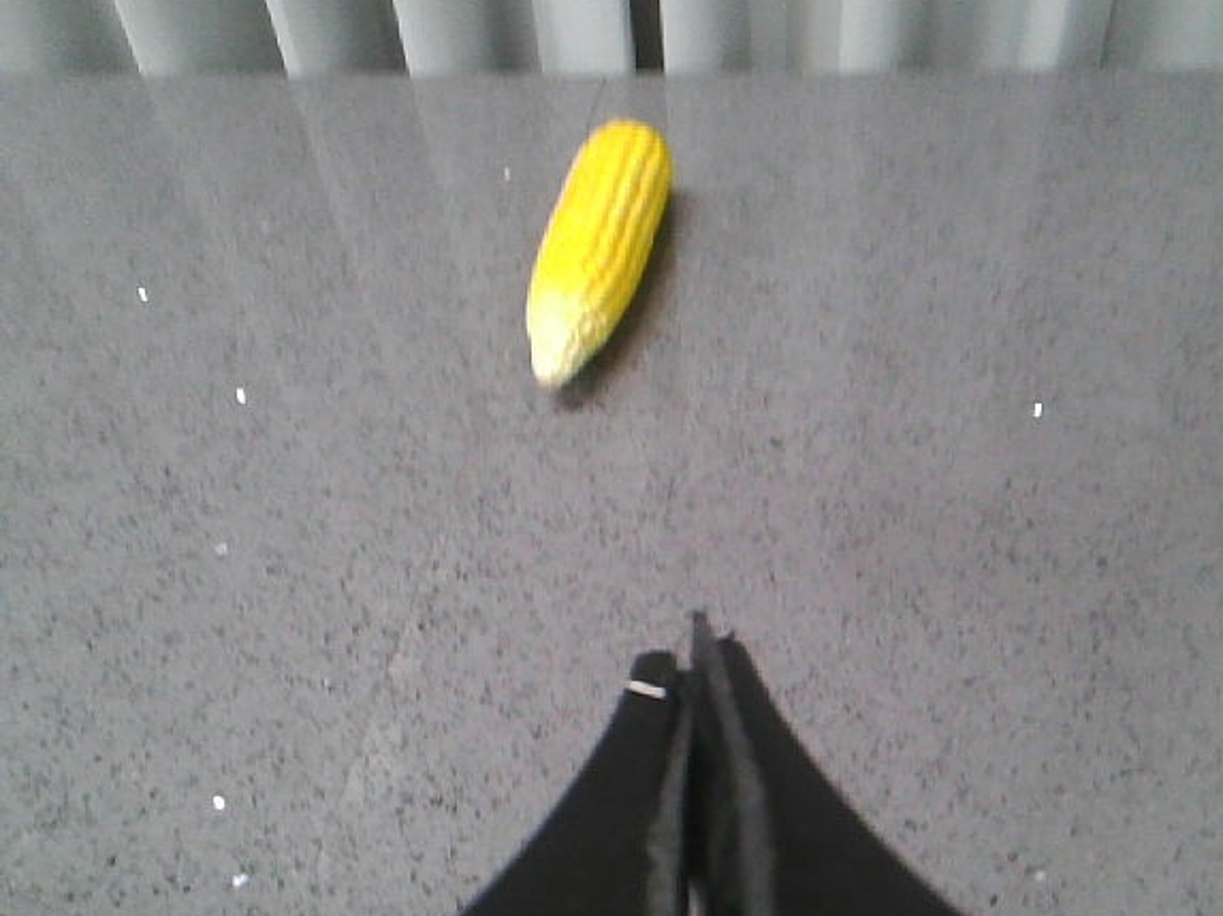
The corn — how wide is it in reality? Reply in plain English.
Answer: The corn measures 1.8 in across.
How far away from the viewer does the corn sit? Reply in plain English.
Answer: The photo places the corn at a depth of 18.4 in.
